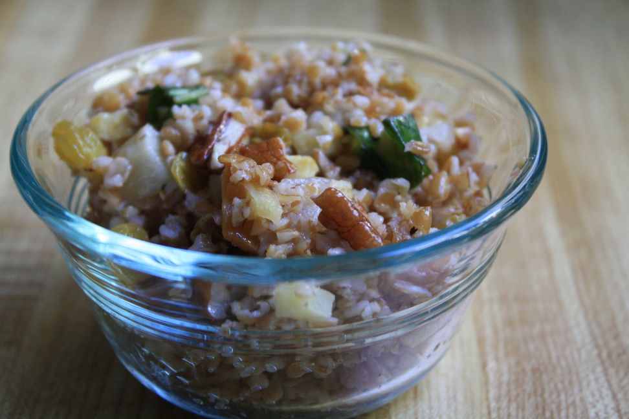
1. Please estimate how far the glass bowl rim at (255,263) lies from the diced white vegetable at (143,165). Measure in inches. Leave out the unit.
2.1
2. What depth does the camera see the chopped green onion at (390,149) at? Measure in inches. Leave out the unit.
9.3
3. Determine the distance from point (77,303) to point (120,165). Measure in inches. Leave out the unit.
2.2
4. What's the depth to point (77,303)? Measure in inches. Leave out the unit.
10.7
